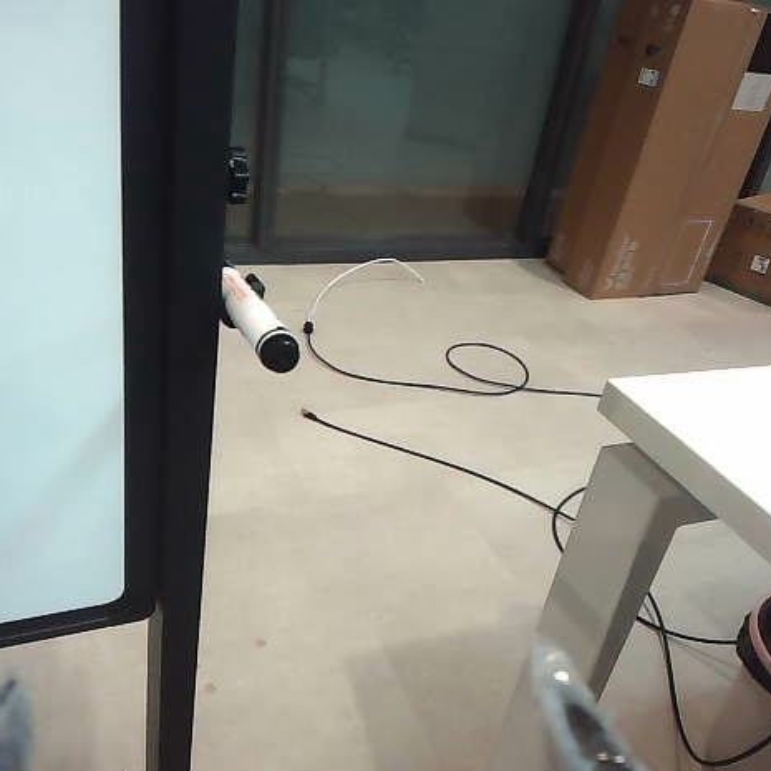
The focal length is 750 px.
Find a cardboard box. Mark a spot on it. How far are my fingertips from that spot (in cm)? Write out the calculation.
Where the fingertips would meet: pixel (282, 689), depth ≈ 9.6 cm
Cardboard box: pixel (695, 70), depth ≈ 227.6 cm
Ahead = object depth - fingertip depth = 227.6 - 9.6 = 218.0 cm
Right of the fingertips ≈ 103.9 cm
Down from the fingertips ≈ -101.4 cm
Distance = sqrt(ahead^2 + right^2 + down^2) = sqrt(218.0^2 + 103.9^2 + (-101.4)^2) = 261.9 cm
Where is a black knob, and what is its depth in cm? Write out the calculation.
Location: (237, 199)
Edges: (238, 148), (238, 203)
Size in the image = 203 - 148 = 55 px
Real size ≈ 2.0 cm
Distance = focal length * real size / size in the image = 750 * 2.0 / 55 = 27.3 cm
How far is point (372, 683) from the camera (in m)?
1.15
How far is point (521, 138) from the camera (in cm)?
260.2
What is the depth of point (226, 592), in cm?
125.9
